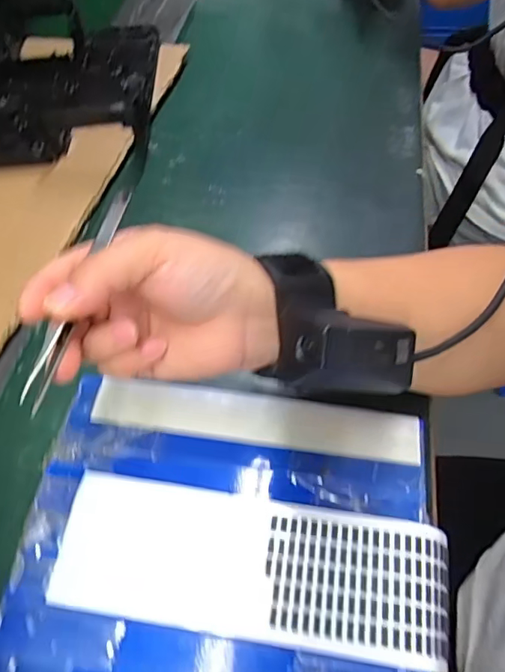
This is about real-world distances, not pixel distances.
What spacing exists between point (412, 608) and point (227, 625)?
89mm

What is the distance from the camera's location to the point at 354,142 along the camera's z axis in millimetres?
493

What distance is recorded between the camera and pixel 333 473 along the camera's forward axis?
28.1 cm

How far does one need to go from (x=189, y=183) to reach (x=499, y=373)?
0.291m

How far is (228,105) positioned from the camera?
0.543 meters

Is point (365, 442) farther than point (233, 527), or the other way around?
point (365, 442)

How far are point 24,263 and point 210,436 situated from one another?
0.207 metres

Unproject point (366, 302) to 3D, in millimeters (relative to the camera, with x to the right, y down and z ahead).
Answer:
(57, -16, 257)

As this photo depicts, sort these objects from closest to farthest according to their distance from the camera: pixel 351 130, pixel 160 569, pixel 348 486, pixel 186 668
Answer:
pixel 186 668
pixel 160 569
pixel 348 486
pixel 351 130

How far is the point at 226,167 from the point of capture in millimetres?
470

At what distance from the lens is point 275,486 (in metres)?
0.274

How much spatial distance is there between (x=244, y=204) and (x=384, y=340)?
247 mm

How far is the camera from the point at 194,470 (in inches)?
10.88

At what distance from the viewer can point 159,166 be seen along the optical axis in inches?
18.28

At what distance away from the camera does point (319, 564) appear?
0.815 ft

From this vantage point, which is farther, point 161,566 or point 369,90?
point 369,90

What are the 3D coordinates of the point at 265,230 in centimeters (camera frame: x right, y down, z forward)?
(1.0, -8.3, 41.6)

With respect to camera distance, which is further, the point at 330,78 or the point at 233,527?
the point at 330,78

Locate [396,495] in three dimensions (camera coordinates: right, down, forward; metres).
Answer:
(0.078, 0.087, 0.272)

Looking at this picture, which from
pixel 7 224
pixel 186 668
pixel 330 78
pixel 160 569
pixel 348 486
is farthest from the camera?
pixel 330 78

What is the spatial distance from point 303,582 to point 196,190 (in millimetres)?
327

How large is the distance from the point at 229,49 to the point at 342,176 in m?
0.268

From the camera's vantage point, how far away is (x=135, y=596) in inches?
9.38
